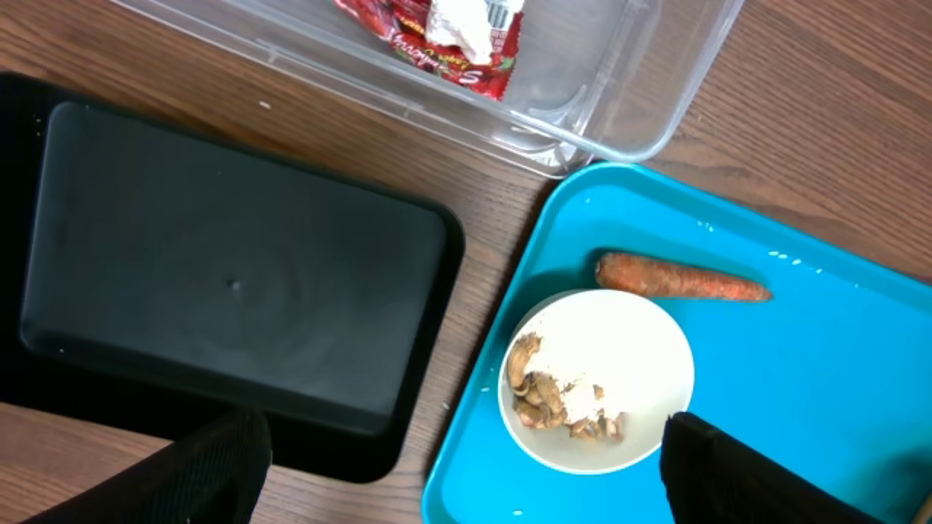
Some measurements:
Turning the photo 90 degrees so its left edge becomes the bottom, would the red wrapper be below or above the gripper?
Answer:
below
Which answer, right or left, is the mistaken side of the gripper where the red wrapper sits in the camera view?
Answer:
right
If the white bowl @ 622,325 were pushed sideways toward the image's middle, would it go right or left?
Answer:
left
